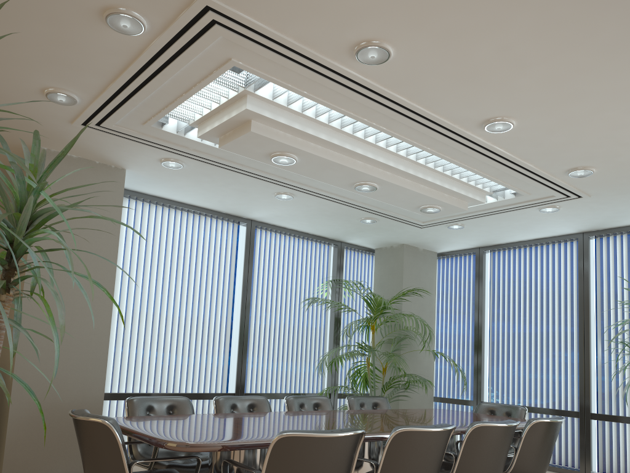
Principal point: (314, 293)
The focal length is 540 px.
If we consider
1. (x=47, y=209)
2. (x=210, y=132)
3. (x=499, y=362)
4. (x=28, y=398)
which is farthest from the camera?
(x=499, y=362)

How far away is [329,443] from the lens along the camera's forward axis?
3010 millimetres

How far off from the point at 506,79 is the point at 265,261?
451cm

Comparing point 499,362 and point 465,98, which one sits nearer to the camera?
point 465,98

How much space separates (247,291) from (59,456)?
300cm

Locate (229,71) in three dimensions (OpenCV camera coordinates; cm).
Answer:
(-57, -148, 361)

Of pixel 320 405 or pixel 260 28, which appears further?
pixel 320 405

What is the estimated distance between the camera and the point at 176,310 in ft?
21.4

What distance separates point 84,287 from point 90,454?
233 cm

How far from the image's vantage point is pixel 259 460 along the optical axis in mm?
3826

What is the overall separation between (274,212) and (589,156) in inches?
141

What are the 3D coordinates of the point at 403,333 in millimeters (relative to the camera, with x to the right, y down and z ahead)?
(1299, 577, 7983)

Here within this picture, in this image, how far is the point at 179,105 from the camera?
3.94 meters

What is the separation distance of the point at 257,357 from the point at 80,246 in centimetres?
290

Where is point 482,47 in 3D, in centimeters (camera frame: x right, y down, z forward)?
(94, -139, 306)

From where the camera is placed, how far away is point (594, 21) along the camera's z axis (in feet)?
9.14

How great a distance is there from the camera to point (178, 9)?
2865mm

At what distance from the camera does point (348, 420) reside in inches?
181

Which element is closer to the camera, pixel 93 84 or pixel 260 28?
pixel 260 28

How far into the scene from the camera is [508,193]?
5718 millimetres

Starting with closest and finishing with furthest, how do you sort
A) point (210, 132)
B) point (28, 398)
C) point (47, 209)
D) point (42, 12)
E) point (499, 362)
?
point (47, 209)
point (42, 12)
point (210, 132)
point (28, 398)
point (499, 362)

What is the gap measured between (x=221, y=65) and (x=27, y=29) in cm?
111

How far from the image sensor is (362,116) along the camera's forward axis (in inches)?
157
